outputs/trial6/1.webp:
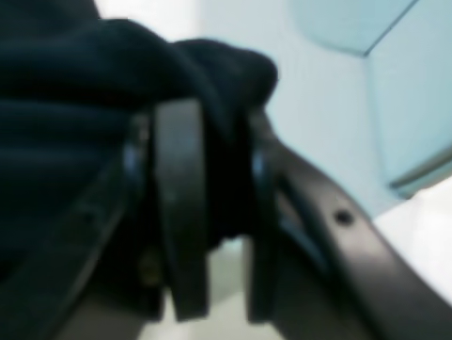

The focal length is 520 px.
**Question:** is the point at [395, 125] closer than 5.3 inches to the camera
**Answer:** no

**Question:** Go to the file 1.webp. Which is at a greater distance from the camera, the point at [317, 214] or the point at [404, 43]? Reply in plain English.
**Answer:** The farther one is the point at [404, 43].

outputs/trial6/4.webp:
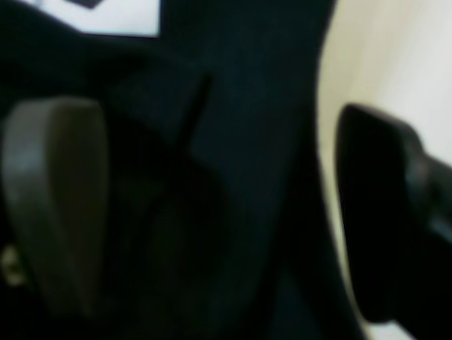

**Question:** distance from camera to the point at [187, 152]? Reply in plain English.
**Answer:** I'd estimate 4 inches.

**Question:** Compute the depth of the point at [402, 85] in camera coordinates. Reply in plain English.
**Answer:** Maybe 5 inches.

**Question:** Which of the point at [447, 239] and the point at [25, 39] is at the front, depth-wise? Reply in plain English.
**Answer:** The point at [447, 239] is closer to the camera.

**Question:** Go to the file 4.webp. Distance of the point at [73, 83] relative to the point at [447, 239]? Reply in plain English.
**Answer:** About 3 inches, straight-line.

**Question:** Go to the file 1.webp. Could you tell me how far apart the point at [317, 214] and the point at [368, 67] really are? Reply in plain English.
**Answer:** Straight line: 12 inches.

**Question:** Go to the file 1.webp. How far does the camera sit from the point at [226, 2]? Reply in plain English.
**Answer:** Approximately 14 inches.

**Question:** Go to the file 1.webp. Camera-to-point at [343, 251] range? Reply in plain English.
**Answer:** Roughly 3 inches.

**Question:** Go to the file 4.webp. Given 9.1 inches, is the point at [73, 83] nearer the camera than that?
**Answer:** yes

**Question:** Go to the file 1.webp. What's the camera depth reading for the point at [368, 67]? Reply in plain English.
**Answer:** Close to 15 inches.

